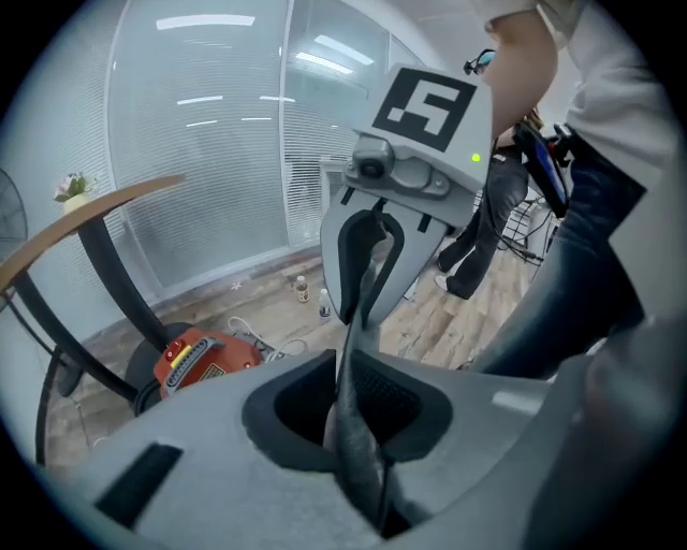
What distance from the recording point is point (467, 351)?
709mm

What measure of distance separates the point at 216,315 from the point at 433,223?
1128 mm

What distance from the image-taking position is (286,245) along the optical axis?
1371mm

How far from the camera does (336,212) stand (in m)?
0.129

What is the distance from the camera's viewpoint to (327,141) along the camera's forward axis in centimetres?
112.5

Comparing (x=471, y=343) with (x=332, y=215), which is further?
(x=471, y=343)

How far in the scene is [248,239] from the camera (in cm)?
112.1

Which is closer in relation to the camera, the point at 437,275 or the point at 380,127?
the point at 380,127

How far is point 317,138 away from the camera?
1056 millimetres

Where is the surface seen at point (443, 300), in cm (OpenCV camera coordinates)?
(70.7, 20.8, 103.8)

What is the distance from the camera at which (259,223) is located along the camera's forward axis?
1124mm

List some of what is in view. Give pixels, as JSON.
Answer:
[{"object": "bag", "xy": [351, 430]}]

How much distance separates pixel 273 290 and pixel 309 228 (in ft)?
2.260

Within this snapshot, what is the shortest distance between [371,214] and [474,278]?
1.200m

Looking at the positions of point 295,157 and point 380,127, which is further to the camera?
point 295,157

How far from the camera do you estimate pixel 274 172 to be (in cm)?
100.4

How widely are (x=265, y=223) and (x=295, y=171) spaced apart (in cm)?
46.7

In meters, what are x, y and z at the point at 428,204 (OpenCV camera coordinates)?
(0.058, -0.046, 0.100)
